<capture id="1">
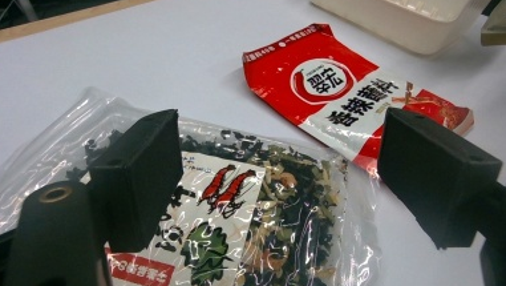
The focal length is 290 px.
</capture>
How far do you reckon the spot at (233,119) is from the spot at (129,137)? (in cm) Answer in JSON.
{"result_cm": 18.9}
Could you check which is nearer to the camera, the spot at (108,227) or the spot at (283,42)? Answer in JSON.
{"result": "spot at (108,227)"}
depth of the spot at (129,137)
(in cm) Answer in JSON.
{"result_cm": 8.7}
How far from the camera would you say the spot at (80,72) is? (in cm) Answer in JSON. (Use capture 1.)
{"result_cm": 31.0}
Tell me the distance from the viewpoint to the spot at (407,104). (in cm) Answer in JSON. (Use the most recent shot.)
{"result_cm": 28.6}
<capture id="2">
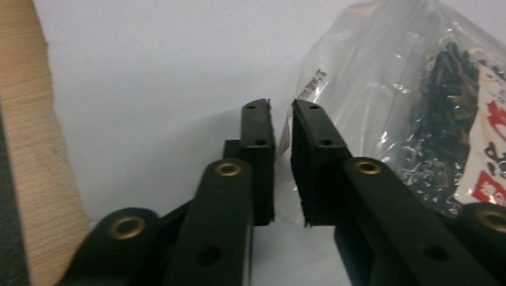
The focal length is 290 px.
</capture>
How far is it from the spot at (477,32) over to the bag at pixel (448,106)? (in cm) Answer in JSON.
{"result_cm": 11.5}
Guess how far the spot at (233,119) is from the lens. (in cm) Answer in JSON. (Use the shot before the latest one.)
{"result_cm": 27.4}
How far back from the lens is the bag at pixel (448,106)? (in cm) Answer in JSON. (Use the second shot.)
{"result_cm": 12.8}
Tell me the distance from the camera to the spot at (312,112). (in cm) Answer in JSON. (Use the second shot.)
{"result_cm": 9.6}
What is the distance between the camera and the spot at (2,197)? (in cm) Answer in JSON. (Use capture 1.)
{"result_cm": 20.1}
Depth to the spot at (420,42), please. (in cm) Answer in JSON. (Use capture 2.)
{"result_cm": 16.3}
